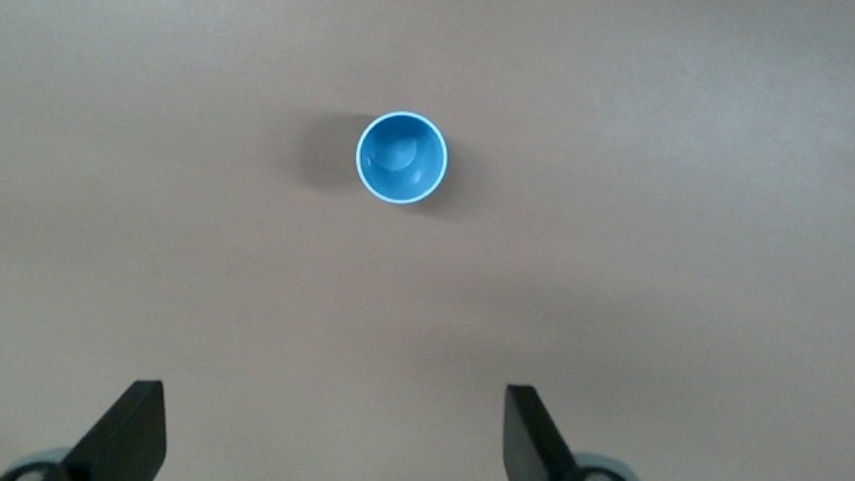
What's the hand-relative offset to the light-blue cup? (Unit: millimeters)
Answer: 40 right, 46 up, 444 forward
